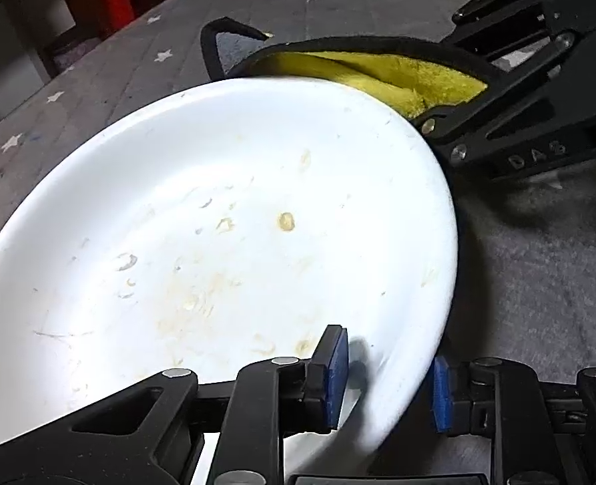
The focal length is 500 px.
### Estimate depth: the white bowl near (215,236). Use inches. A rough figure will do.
Approximately 9 inches

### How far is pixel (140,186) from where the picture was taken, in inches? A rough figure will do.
Approximately 9 inches

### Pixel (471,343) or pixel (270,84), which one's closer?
Pixel (471,343)

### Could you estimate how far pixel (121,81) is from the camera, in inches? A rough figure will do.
Approximately 16 inches

